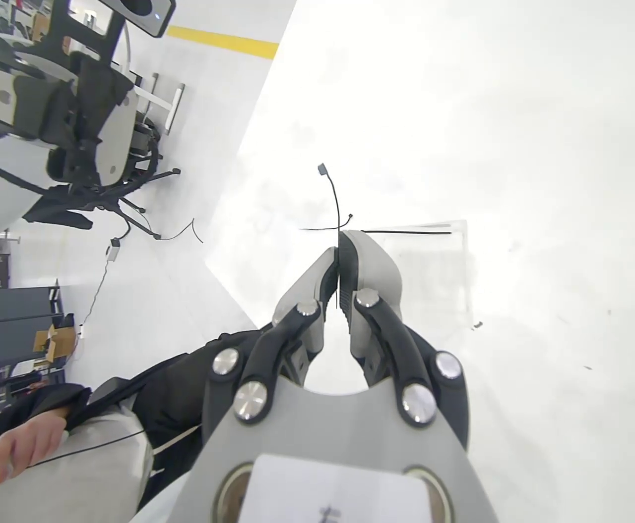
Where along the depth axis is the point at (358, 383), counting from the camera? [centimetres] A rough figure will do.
Roughly 27 centimetres.
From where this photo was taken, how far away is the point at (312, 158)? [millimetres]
About 339 millimetres from the camera.
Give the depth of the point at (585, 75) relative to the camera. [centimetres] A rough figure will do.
That's 19 centimetres.
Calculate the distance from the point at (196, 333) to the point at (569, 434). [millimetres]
2077 millimetres or so.
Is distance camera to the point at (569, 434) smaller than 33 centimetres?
yes
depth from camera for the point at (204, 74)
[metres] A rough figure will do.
About 1.93 metres.
